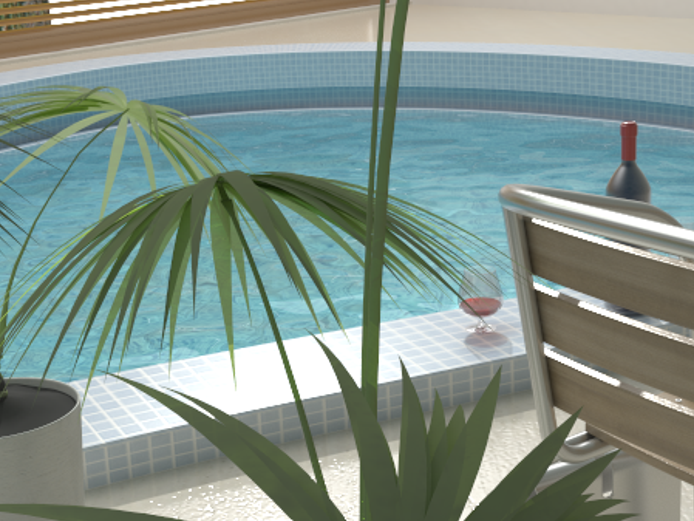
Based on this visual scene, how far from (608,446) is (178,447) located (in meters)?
1.06

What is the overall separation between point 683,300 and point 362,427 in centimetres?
72

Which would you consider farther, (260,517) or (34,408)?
(260,517)

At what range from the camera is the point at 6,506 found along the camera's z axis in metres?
0.80

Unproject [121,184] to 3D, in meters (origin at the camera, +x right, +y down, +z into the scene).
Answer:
(-1.00, -0.34, 6.15)

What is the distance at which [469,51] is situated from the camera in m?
7.47

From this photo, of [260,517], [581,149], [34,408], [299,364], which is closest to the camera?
[34,408]

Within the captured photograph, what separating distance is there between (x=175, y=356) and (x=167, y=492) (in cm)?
147

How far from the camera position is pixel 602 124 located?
7064mm

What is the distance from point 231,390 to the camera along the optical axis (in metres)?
2.75

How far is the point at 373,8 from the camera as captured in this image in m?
10.5

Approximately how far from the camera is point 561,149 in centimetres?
650

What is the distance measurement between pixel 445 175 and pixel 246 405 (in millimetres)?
3509

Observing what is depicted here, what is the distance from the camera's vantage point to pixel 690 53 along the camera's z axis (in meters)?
7.65

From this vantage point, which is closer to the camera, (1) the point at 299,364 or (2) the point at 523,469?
(2) the point at 523,469

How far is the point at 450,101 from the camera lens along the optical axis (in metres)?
7.71

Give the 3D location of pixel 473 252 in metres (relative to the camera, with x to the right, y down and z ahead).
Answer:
(0.45, -0.03, 4.85)

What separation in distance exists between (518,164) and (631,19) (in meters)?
3.58

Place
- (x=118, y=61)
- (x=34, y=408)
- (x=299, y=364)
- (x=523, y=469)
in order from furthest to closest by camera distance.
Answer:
(x=118, y=61) → (x=299, y=364) → (x=34, y=408) → (x=523, y=469)

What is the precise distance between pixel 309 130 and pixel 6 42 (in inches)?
92.6

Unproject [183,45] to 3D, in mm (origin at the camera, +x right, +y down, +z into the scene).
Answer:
(-1038, -1370, 8803)

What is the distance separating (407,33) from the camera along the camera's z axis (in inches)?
355
